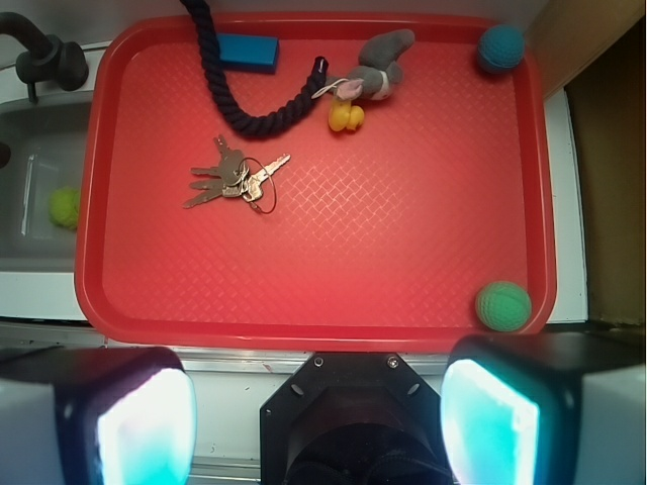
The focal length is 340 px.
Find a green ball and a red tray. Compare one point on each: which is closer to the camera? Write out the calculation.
Green ball: at (503, 307), depth ~ 27.2 cm
Red tray: at (404, 252), depth ~ 30.3 cm
Comparison: 27.2 < 30.3
Closer to the camera: green ball
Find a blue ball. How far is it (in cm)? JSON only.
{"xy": [499, 47], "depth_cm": 27.7}
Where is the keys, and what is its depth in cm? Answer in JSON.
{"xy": [229, 179], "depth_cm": 30.7}
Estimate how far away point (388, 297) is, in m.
0.301
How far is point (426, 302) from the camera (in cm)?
29.9
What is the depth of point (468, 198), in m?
0.302
